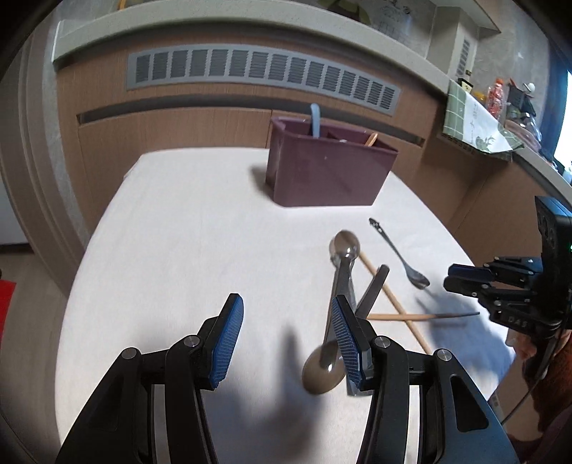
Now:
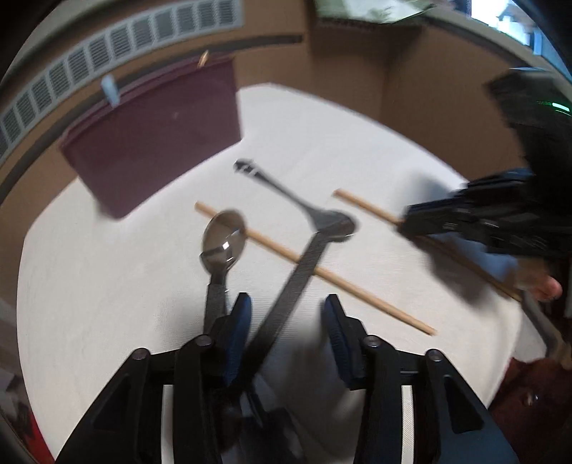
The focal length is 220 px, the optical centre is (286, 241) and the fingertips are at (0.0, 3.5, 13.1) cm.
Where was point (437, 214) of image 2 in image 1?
[469, 283]
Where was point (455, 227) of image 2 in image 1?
[476, 295]
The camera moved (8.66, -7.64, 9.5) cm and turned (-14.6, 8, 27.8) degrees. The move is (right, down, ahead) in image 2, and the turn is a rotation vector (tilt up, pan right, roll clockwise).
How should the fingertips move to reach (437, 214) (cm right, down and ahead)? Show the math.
Match in image 1: (469, 283)
Lens distortion: too large to triangulate
Depth ≈ 12.6 cm
Right of the camera ≈ 10.5 cm
Down from the camera ≈ -1.9 cm
Offset = (right, down, depth) - fingertips = (10.5, -1.9, 12.6) - (0.0, 3.5, 13.1) = (10.5, -5.4, -0.5) cm
If I closed now, would that point be between the fingertips? no
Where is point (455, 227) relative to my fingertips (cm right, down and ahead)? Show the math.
Match in image 1: (476, 295)
Lens distortion: too large to triangulate
Depth ≈ 11.6 cm
Right of the camera ≈ 11.3 cm
Down from the camera ≈ -0.9 cm
Offset = (right, down, depth) - fingertips = (11.3, -0.9, 11.6) - (0.0, 3.5, 13.1) = (11.3, -4.4, -1.5) cm
If I closed now, would that point be between the fingertips? no
